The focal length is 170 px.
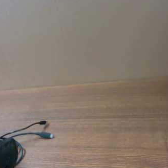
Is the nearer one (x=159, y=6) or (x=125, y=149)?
(x=125, y=149)

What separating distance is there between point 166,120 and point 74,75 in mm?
385

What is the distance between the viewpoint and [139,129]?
0.361m

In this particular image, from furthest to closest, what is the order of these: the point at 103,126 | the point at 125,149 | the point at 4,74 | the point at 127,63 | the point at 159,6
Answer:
the point at 4,74, the point at 127,63, the point at 159,6, the point at 103,126, the point at 125,149

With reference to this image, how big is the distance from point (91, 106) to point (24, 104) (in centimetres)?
25.3

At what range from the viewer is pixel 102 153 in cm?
32.3

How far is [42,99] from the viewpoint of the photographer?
600mm

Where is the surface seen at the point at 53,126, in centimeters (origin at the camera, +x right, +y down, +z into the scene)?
(-7.7, 11.1, 44.2)

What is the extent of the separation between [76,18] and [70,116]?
0.324 metres

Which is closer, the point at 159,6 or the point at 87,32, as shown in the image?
the point at 159,6

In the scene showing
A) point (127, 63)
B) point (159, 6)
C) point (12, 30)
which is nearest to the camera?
point (159, 6)

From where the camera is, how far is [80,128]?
40.9cm

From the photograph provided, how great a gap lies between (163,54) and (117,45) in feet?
0.525

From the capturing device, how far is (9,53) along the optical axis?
2.229 ft

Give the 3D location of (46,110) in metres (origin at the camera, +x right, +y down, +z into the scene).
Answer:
(-0.114, 0.083, 0.522)

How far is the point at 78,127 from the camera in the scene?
1.362 feet

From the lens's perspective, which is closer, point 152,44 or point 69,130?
point 69,130

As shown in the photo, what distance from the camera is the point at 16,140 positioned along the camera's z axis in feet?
1.372

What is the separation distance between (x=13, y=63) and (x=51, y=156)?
0.474 metres

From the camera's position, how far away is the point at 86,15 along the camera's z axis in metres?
0.546

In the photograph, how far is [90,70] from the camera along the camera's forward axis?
63.2 centimetres

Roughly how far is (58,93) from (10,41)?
270mm

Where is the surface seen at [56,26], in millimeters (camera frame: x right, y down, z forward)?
(-93, -198, 587)
